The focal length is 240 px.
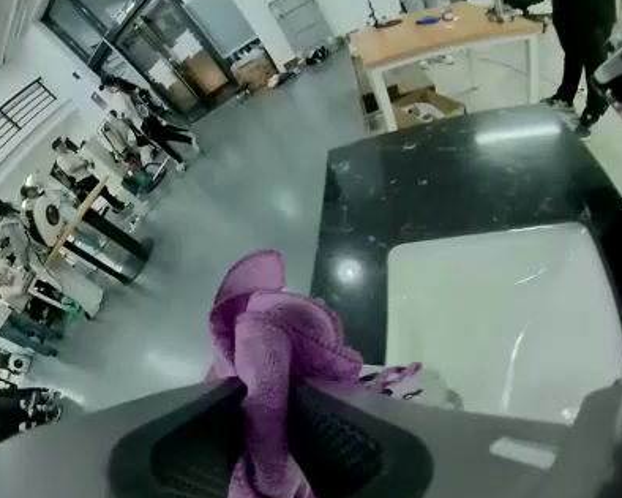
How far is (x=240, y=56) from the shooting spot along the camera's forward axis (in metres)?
3.380

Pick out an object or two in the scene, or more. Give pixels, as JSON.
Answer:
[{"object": "purple cloth", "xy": [272, 332]}]

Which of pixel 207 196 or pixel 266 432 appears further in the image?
pixel 207 196

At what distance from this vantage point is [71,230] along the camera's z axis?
4.333 ft

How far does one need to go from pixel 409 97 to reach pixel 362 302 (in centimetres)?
192.8

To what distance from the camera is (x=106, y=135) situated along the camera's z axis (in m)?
3.850

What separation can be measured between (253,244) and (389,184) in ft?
4.057

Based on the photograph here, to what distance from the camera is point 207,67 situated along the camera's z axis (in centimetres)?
354.5

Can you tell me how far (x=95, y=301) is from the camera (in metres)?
1.772

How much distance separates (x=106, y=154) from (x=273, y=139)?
4.839m

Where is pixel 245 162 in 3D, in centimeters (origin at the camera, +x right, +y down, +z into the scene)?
(-63.9, -89.1, 229.0)

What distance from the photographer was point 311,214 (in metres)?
1.506

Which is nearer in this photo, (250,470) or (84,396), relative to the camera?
(250,470)

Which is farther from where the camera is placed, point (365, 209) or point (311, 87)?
point (311, 87)

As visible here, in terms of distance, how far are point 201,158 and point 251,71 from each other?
6.258 feet

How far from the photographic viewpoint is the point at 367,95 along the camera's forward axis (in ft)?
6.773

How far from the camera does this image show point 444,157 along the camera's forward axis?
1.321 ft

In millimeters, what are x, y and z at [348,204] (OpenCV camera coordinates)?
(67, -79, 433)
